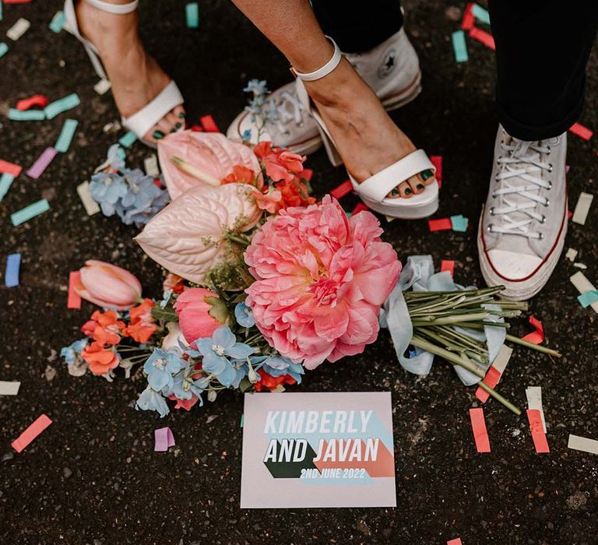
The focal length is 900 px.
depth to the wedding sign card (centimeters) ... 105.3
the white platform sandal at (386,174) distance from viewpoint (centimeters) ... 105.8
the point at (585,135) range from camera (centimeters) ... 117.8
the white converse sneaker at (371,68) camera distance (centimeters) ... 112.6
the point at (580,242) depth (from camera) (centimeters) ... 113.2
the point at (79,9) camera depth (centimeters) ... 113.2
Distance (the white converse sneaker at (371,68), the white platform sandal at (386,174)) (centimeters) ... 15.7
